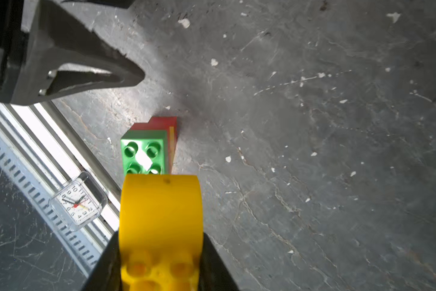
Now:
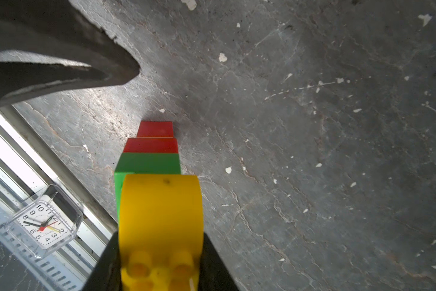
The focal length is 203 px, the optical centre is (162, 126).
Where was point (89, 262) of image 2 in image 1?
hidden
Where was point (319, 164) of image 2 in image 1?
[314, 153]
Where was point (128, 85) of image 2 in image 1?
[140, 88]
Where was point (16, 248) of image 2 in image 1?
[55, 227]
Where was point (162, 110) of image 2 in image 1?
[168, 107]
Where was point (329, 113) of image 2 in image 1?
[316, 104]
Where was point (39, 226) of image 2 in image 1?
[73, 203]
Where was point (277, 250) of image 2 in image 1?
[284, 240]
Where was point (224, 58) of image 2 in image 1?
[216, 63]
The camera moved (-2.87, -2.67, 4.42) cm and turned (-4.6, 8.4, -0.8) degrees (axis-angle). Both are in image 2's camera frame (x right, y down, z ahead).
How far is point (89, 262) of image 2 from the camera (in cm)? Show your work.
Match in image 1: hidden, so can't triangulate
Depth ≈ 27.9 cm
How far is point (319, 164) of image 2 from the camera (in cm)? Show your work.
Match in image 1: (314, 153)
Lens distortion: small
Corrected for the turn = (314, 153) rotated by (4.6, -8.4, 0.8) degrees = (271, 137)
Disparity in x = 271 − 319 = -48 px
Pixels from centre = 271 − 162 = 109 px
Depth = (focal length × move right − pixels from centre × move ahead) / disparity = (203 × (-2.87) − 109 × 4.42) / (-48) = (-582.61 − 481.78) / (-48) = -1064.39 / (-48) = 22.2 cm
